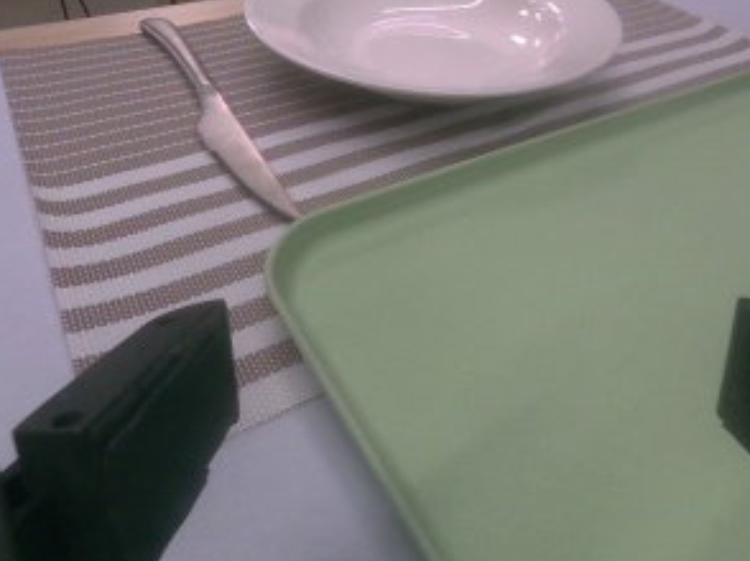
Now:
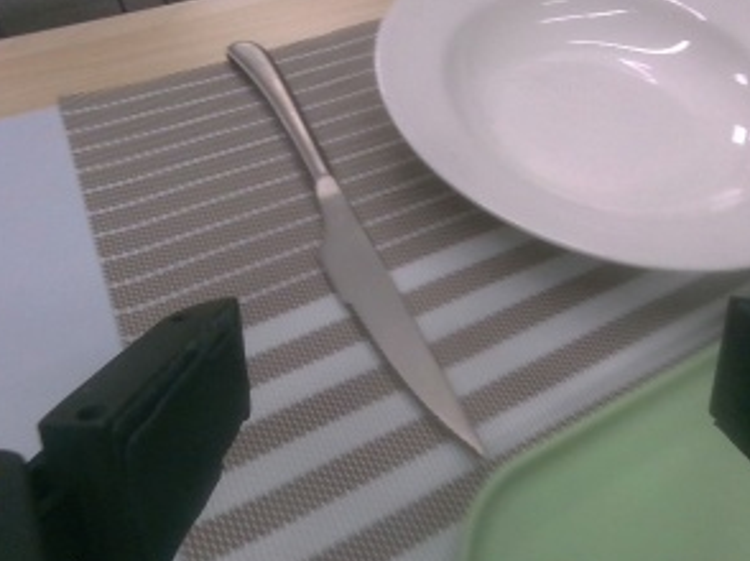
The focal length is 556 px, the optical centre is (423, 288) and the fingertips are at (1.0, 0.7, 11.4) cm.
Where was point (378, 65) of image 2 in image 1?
[247, 7]
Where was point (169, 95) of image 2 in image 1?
[90, 50]
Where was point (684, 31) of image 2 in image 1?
out of view
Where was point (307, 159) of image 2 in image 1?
[193, 79]
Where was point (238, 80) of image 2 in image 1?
[148, 42]
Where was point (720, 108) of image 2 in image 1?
[512, 33]
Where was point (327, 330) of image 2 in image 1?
[196, 170]
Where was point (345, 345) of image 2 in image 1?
[209, 177]
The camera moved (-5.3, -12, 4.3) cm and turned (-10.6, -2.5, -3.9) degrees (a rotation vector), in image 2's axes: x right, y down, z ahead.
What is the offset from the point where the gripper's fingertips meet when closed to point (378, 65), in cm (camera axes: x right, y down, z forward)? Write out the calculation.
In image 1: (247, 7)
Lens distortion: small
Without the rotation = (247, 7) rotated by (10.6, 2.5, 3.9) degrees = (279, -145)
Disparity in y = -145 - 65 = -210 px
Pixels from centre = -145 - 288 = -433 px
Depth = (focal length × move down - pixels from centre × move ahead) / disparity = (556 × (-12) - (-433) × 4.3) / (-210) = (-6672 - (-1861.9)) / (-210) = -4810.1 / (-210) = 22.9 cm
Right of the camera = (x - centre x) × depth / focal length = (378 - 423) × 22.9 / 556 = -1.9 cm
Down from the camera = (y - centre y) × depth / focal length = (65 - 288) × 22.9 / 556 = -9.2 cm
Offset = (right, down, depth) - fingertips = (-1.9, -9.2, 22.9) - (1.0, 0.7, 11.4) = (-2.9, -9.9, 11.5) cm
Between the fingers? no
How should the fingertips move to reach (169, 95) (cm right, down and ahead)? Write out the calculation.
In image 1: (90, 50)
Lens distortion: small
Without the rotation = (90, 50) rotated by (10.6, 2.5, 3.9) degrees = (110, -100)
Disparity in y = -100 - 95 = -195 px
Pixels from centre = -100 - 288 = -388 px
Depth = (focal length × move down - pixels from centre × move ahead) / disparity = (556 × (-12) - (-388) × 4.3) / (-195) = (-6672 - (-1668.4)) / (-195) = -5003.6 / (-195) = 25.7 cm
Right of the camera ≈ -11.8 cm
Down from the camera ≈ -9.0 cm
Offset = (right, down, depth) - fingertips = (-11.8, -9.0, 25.7) - (1.0, 0.7, 11.4) = (-12.8, -9.7, 14.3) cm
Between the fingers? no
